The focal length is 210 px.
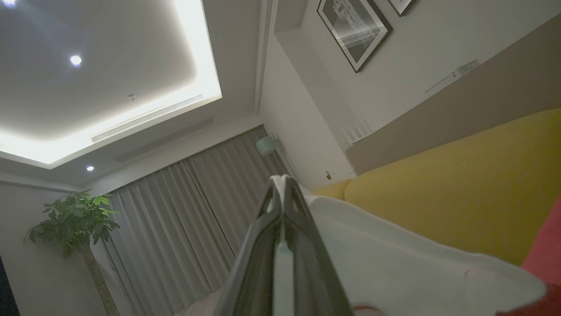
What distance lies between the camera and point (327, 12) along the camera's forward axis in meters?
1.67

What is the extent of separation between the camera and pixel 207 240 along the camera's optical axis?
3279 mm

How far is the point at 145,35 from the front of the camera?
1761 mm

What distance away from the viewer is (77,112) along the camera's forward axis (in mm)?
2097

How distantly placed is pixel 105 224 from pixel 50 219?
517mm

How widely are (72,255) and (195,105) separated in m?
2.29

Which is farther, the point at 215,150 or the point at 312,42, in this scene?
the point at 215,150

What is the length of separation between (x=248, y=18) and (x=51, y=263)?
3204 mm

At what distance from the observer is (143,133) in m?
2.83

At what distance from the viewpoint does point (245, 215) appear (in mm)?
3433

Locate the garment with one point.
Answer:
[394, 263]

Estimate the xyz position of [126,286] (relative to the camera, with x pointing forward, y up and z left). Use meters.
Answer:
(2.978, -1.718, 2.227)

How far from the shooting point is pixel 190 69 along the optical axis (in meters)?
2.36

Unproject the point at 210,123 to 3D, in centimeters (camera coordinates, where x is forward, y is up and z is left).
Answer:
(343.6, 71.4, 112.4)

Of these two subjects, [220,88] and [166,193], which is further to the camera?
[166,193]

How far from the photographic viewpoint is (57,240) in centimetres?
222.0

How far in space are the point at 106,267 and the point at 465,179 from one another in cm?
400.7

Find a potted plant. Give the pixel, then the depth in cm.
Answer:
(74, 219), 227.1 cm

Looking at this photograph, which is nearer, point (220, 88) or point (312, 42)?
point (312, 42)
